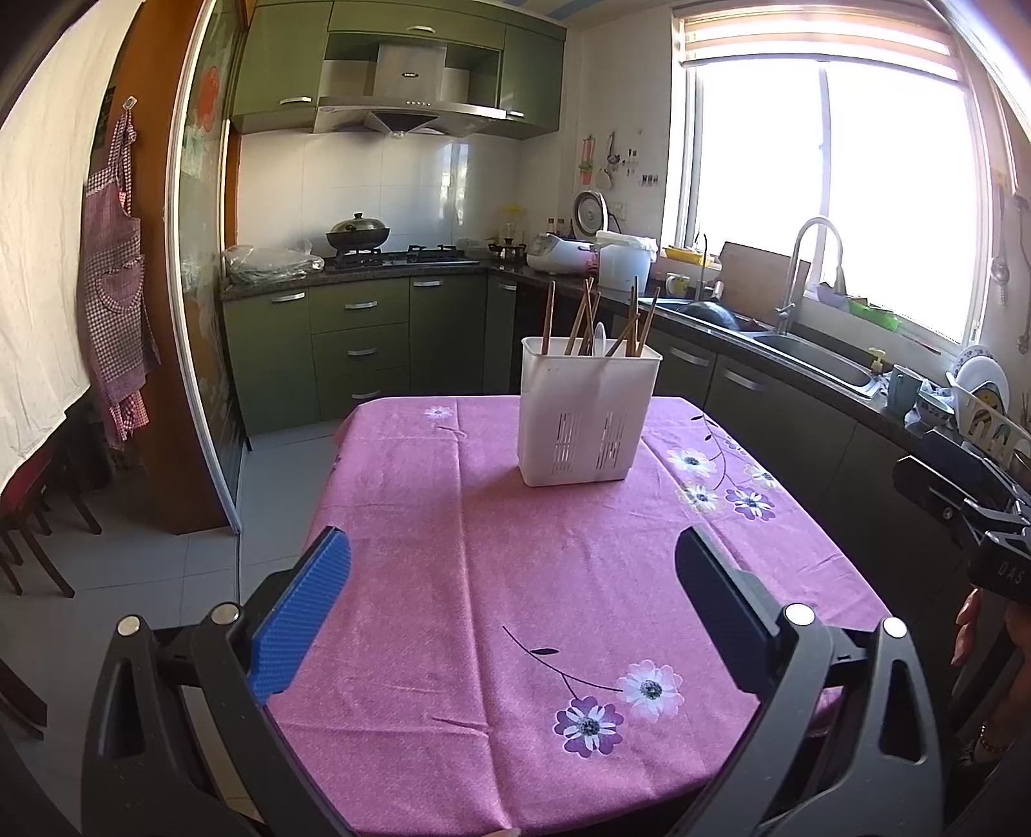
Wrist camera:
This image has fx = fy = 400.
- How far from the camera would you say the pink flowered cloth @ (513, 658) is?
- 25.3 cm.
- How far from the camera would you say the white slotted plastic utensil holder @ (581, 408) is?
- 39.9 cm.
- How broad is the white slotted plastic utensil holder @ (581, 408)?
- 14.0 cm.
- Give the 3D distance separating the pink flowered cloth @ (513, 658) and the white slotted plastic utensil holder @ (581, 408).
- 24.7 cm.
